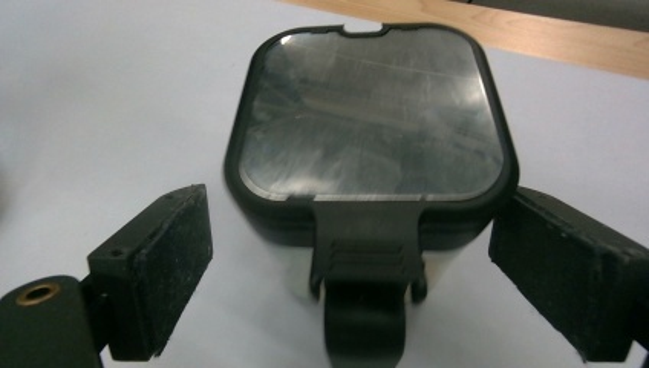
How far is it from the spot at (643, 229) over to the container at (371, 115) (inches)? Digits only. 6.2
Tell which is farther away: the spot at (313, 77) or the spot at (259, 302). spot at (259, 302)
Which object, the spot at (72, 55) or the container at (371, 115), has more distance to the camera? spot at (72, 55)
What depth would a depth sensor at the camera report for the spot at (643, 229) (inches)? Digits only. 6.1
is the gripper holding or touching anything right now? it doesn't look like it's gripping anything, though the right finger is very close to the thing in the middle and might be touching it.
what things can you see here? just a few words a lidded container, gripper fingers, a white surface, a wooden edge
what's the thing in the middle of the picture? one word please container
